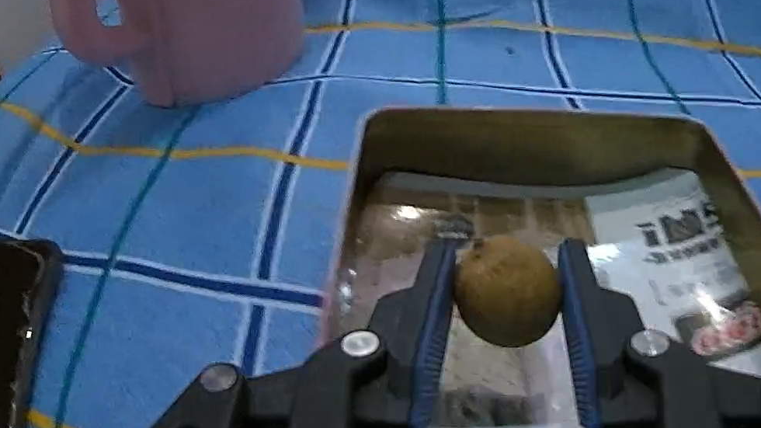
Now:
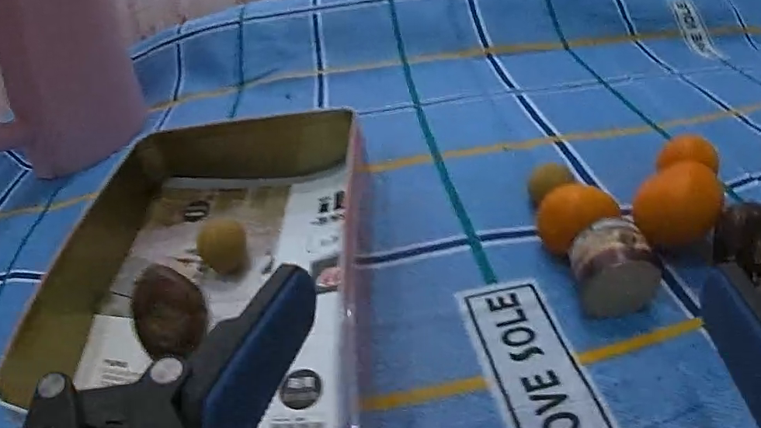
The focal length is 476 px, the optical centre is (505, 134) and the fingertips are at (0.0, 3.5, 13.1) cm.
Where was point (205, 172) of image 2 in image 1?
[451, 170]
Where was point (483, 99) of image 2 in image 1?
[739, 106]
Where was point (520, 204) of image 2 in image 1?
out of view
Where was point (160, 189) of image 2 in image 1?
[379, 188]
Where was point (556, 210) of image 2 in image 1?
out of view
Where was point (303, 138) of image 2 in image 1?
[607, 141]
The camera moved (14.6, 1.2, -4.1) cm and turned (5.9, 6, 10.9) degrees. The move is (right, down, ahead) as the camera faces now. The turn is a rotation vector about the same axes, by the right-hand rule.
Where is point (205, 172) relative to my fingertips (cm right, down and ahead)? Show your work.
In image 1: (451, 170)
Lens distortion: too large to triangulate
Estimated depth: about 25.5 cm
Right of the camera: about -18.8 cm
Down from the camera: about 2.4 cm
From the fingertips = (right, down, depth) - fingertips = (-18.8, 2.4, 25.5) - (0.0, 3.5, 13.1) = (-18.8, -1.1, 12.4) cm
Would closing now pinch that exact spot? no
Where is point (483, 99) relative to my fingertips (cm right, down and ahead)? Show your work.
In image 1: (739, 106)
Lens distortion: too large to triangulate
Estimated depth: about 36.4 cm
Right of the camera = (x - centre x) * depth / focal length = (483 - 505) * 36.4 / 476 = -1.7 cm
Down from the camera = (y - centre y) * depth / focal length = (99 - 134) * 36.4 / 476 = -2.7 cm
From the fingertips = (right, down, depth) - fingertips = (-1.7, -2.7, 36.4) - (0.0, 3.5, 13.1) = (-1.7, -6.2, 23.3) cm
Would closing now pinch that exact spot? no
